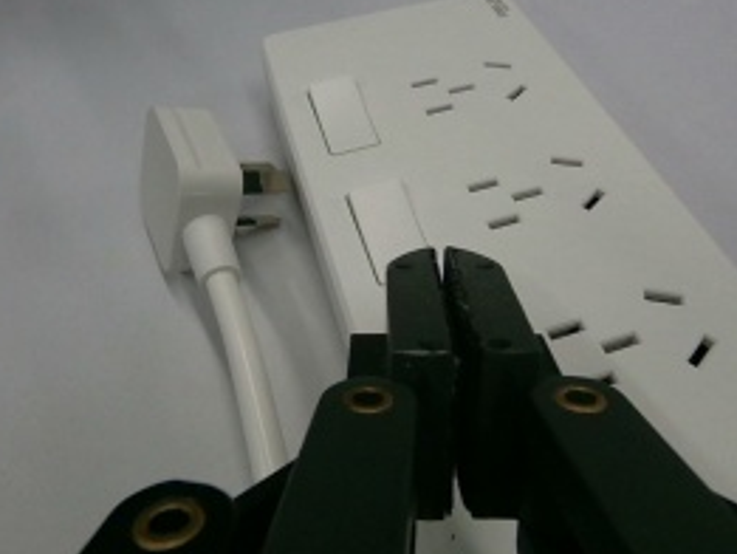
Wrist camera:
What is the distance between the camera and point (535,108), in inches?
About 6.5 in.
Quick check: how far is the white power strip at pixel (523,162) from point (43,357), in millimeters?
About 132 mm.
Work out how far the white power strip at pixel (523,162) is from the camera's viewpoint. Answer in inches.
About 6.1 in.
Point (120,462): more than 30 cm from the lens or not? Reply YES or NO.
NO.
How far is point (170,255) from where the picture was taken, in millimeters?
About 160 mm.
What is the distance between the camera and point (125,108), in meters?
About 0.217 m.
